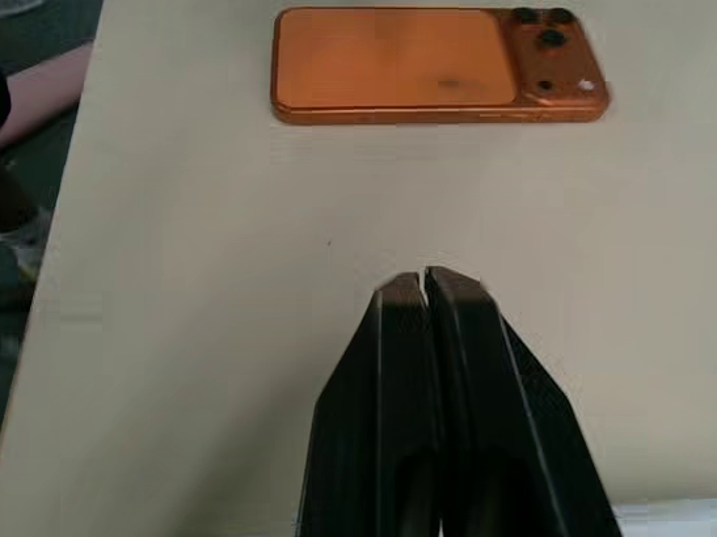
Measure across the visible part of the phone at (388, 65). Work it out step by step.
Physical size ~ 15.4 cm
Edge pixels: (271, 65), (598, 65)
Apparent size = 598 - 271 = 327 px
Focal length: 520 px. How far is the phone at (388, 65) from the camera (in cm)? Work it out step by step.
Depth = focal length * physical size / apparent size = 520 * 15.4 / 327 = 24.5 cm
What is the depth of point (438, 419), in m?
0.062
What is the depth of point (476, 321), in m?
0.070
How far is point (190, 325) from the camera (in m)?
0.184
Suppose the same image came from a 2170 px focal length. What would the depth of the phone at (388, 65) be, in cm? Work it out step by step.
Depth = focal length * physical size / apparent size = 2170 * 15.4 / 327 = 102.2 cm
